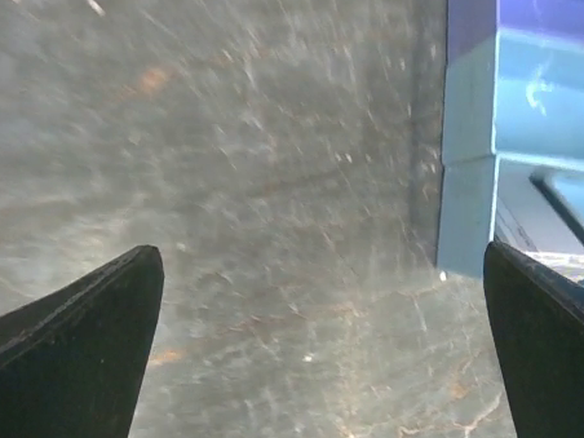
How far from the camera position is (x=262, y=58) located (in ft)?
1.188

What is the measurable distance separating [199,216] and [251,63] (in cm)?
10.4

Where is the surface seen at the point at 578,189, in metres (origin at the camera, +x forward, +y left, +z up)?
(0.400, -0.213, 0.022)

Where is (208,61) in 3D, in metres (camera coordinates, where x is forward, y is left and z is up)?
(0.356, 0.053, 0.101)

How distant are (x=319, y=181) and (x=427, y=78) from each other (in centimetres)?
10.8

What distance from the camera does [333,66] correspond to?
37.1cm

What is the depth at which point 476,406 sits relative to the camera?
15.03 inches

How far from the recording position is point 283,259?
1.184 feet

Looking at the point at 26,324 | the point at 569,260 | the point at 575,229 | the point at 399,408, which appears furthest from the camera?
the point at 399,408

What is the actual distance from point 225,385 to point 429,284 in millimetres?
148

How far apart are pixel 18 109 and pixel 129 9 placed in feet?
0.294

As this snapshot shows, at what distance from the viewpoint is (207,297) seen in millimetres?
352

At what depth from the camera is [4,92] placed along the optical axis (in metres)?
0.333

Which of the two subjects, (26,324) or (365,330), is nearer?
(26,324)

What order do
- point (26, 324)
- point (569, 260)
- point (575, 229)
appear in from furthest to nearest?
point (575, 229) > point (569, 260) > point (26, 324)

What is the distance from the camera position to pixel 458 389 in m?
0.380

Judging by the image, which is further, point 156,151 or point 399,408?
point 399,408

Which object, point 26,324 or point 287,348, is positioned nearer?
point 26,324

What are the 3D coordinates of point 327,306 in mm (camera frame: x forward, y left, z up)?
(365, -24, -57)

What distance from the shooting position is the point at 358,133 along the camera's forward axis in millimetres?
373

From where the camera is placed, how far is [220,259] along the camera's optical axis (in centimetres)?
35.4

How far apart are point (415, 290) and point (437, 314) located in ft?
0.076

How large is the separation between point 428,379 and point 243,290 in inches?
5.46
